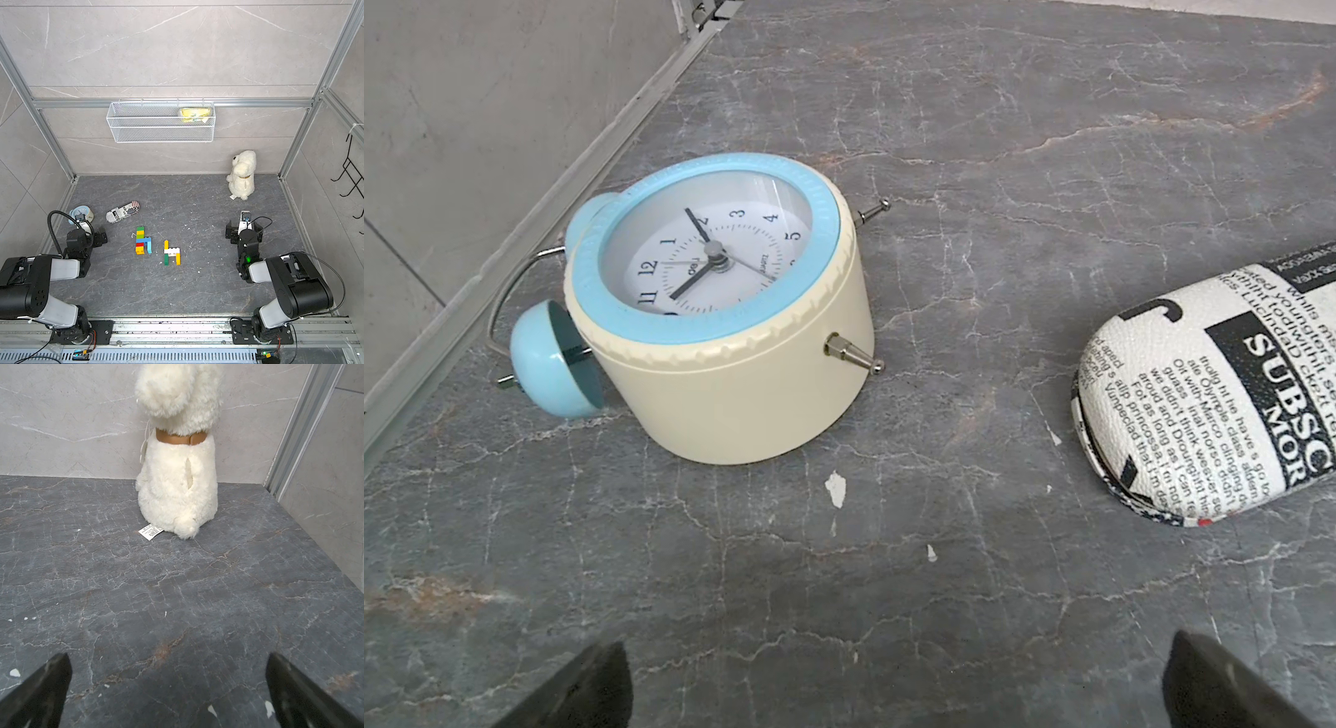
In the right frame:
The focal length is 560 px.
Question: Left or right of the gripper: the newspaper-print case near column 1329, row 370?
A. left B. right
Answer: B. right

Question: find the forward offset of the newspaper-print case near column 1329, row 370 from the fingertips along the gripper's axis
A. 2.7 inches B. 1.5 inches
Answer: A. 2.7 inches

